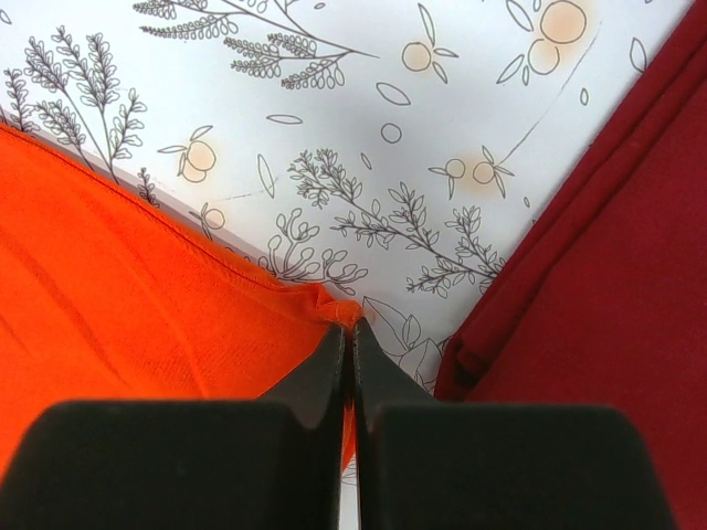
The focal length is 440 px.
Input: How far away from the viewer does point 650,75 sit? [inches] Round it.
Output: 5 inches.
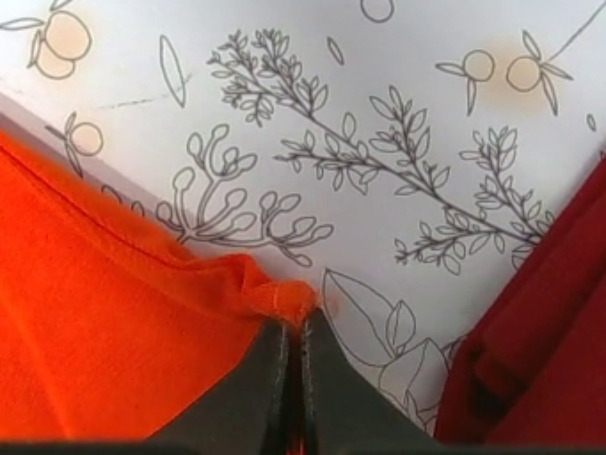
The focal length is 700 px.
Input: How far away from the viewer does point 281,386 sit? [inches] Round it.
Output: 4 inches.
